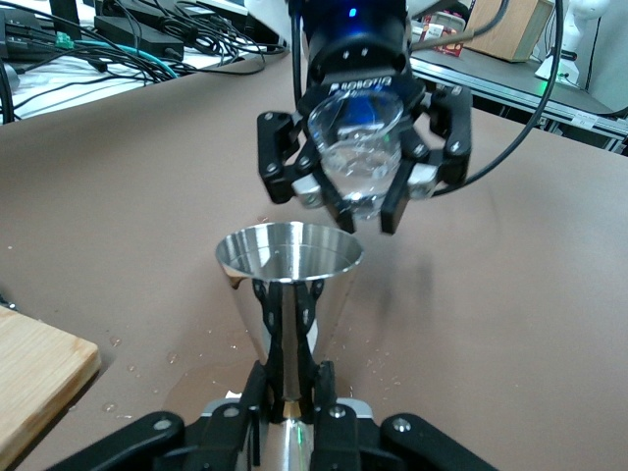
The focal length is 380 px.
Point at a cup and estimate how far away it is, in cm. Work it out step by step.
Location: (351, 127)
Edges: (351, 210), (356, 91)
Span in the image = sqrt((356 - 351)^2 + (210 - 91)^2) = 119 px
Real span ≈ 7.7 cm
Distance = focal length * real span / span in the image = 380 * 7.7 / 119 = 24.6 cm
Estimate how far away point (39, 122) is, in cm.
44.1
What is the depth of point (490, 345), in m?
0.311
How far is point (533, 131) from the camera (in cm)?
97.6
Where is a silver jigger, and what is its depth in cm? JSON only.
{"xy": [288, 270], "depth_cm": 14.4}
